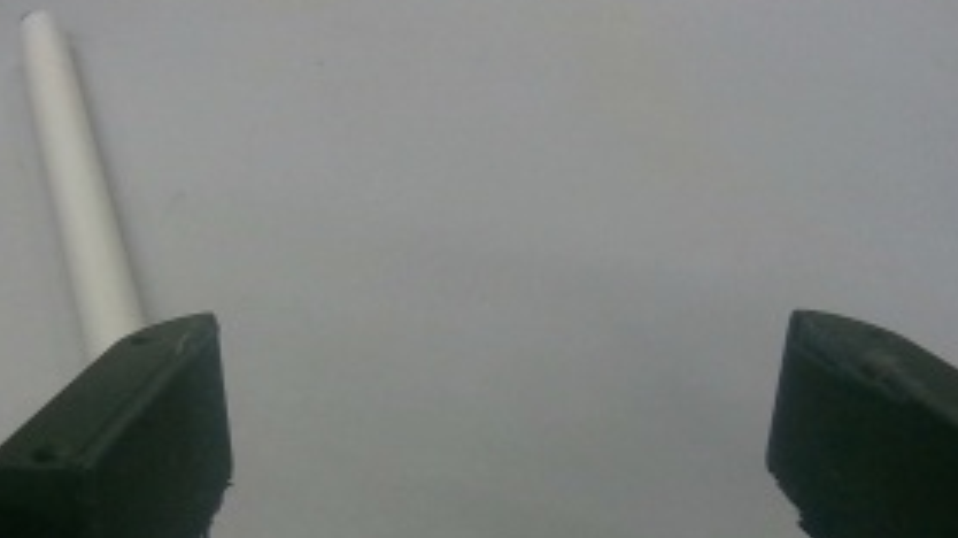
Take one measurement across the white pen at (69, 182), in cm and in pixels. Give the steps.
True span: about 1.3 cm
Edges: (50, 187), (104, 175)
Span in pixels = sqrt((104 - 50)^2 + (187 - 175)^2) = 55 px
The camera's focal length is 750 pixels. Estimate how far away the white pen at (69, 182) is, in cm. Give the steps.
Distance from the camera = focal length * true span / span in pixels = 750 * 1.3 / 55 = 17.7 cm
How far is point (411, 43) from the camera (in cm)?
22.1
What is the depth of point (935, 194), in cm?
18.9
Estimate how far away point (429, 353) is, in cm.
16.4
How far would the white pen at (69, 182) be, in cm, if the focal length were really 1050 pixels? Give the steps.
Distance from the camera = focal length * true span / span in pixels = 1050 * 1.3 / 55 = 24.8 cm
